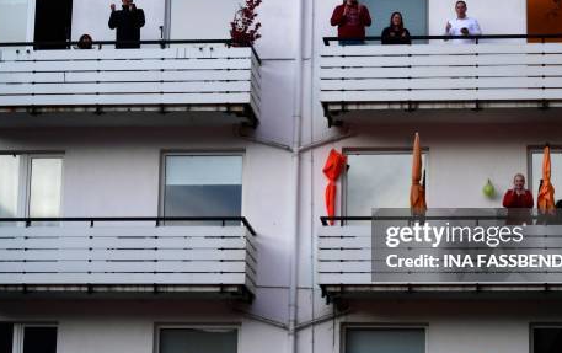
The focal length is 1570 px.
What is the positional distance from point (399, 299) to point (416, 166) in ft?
9.00

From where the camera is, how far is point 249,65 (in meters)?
31.0

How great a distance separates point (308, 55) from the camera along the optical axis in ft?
106

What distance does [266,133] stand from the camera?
3207 cm

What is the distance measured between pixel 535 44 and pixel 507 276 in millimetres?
4627

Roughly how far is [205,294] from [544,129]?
24.7 ft

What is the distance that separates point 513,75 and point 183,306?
26.1 feet

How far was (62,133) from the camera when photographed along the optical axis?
1286 inches

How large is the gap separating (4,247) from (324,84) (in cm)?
702

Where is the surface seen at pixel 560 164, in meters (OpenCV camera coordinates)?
(5.62, -0.25, 31.64)

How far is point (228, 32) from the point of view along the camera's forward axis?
33.0 meters

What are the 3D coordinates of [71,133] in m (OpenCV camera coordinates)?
(-4.32, -0.89, 32.62)

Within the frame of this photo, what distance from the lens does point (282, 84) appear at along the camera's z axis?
32.3 meters

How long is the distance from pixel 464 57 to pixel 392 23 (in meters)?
1.77

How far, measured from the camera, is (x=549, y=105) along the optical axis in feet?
100

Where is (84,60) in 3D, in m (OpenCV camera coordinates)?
(-3.93, -2.31, 31.51)

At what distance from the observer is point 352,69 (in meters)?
30.9

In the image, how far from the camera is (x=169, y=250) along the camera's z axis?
1195 inches
